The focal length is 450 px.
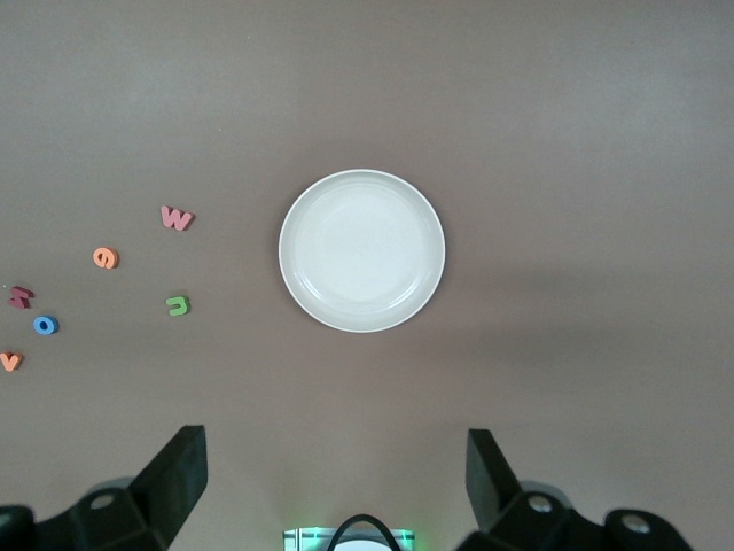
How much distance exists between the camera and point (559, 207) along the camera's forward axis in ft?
1.776

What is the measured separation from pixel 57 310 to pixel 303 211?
0.347m

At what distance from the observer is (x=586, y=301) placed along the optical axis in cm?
57.1

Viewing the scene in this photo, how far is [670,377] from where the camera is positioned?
0.600 m

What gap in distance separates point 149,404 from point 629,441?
2.204 feet

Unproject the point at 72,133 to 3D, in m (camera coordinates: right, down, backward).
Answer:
(-0.346, -0.167, -0.512)

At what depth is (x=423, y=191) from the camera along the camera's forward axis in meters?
0.534

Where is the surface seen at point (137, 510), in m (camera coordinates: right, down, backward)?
(-0.057, 0.057, -0.108)

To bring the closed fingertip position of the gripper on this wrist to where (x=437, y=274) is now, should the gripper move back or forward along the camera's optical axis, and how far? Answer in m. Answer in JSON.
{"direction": "forward", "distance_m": 0.376}

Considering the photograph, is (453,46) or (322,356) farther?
(322,356)

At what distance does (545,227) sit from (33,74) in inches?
24.41

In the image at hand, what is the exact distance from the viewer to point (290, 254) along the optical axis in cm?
53.8

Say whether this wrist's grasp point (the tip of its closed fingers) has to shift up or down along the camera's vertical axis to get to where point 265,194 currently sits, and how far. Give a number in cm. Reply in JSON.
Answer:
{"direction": "up", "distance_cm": 15.9}

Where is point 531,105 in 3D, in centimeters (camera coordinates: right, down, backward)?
(18.7, -19.9, -51.1)

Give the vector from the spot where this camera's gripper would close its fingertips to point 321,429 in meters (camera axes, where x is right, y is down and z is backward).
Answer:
(-0.056, 0.152, -0.451)

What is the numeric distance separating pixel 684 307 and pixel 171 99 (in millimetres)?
686

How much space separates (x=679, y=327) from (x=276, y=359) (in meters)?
0.535

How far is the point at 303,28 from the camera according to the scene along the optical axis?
1.598 ft

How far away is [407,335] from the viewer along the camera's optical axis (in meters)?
0.581

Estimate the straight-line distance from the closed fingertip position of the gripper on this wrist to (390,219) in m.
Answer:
0.397

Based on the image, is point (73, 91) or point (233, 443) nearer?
point (73, 91)

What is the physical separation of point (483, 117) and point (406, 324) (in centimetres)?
26.8

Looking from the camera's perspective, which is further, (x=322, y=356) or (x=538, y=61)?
(x=322, y=356)

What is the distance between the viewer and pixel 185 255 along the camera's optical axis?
0.551m

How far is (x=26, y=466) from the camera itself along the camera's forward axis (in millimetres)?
623
